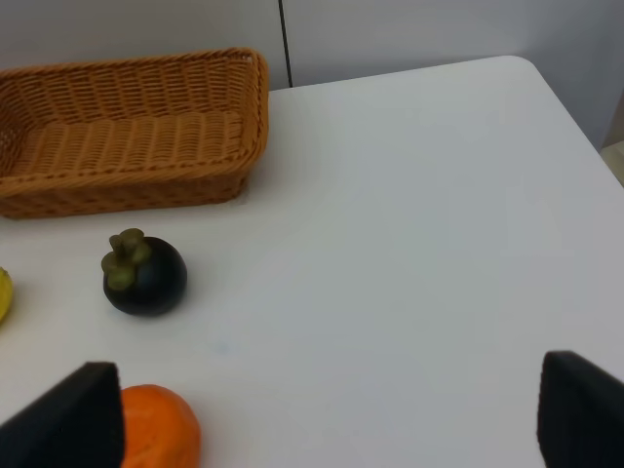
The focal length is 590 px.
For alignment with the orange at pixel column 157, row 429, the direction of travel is left.
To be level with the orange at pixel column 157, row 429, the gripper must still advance 188 millimeters.
